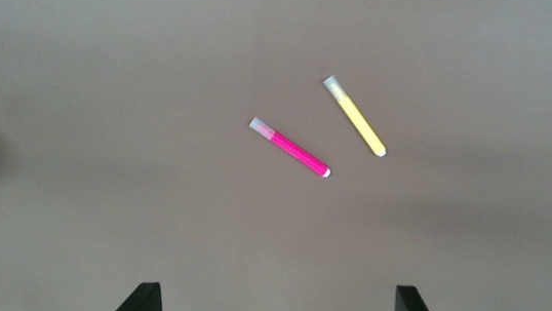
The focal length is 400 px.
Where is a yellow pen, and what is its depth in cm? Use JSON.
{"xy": [354, 115], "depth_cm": 54.1}
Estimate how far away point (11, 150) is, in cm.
58.0
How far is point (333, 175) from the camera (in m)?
0.574
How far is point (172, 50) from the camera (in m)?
0.533
